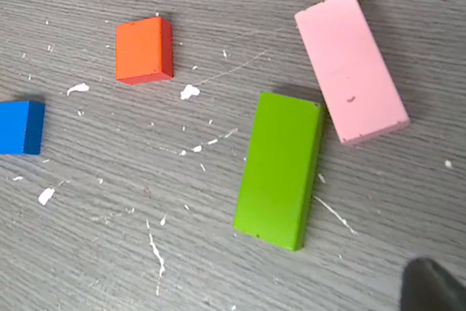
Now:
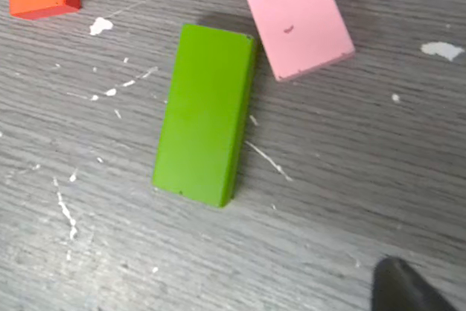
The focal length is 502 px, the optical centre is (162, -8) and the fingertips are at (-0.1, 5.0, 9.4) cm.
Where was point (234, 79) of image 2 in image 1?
[304, 141]
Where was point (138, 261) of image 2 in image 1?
[219, 299]
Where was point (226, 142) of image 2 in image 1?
[297, 195]
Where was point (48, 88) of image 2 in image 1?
[143, 143]
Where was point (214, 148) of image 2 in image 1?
[287, 200]
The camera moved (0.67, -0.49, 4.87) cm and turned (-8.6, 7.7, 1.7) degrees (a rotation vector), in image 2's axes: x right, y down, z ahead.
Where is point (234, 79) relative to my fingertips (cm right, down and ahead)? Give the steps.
Match in image 1: (304, 141)
Lens distortion: small, but non-square pixels can throw off triangulation
Depth ~ 18.5 cm
Right of the camera ~ 2.7 cm
Down from the camera ~ 3.0 cm
From the fingertips = (right, down, depth) - fingertips = (2.7, 3.0, 18.5) - (-0.1, 5.0, 9.4) = (2.8, -2.0, 9.1) cm
Between the fingers? no
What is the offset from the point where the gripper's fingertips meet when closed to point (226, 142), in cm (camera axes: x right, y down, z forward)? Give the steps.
Match in image 1: (297, 195)
Lens distortion: small, but non-square pixels can throw off triangulation
Depth ~ 18.2 cm
Right of the camera ~ 2.3 cm
Down from the camera ~ 5.1 cm
From the fingertips = (right, down, depth) - fingertips = (2.3, 5.1, 18.2) - (-0.1, 5.0, 9.4) = (2.4, 0.1, 8.8) cm
Between the fingers? no
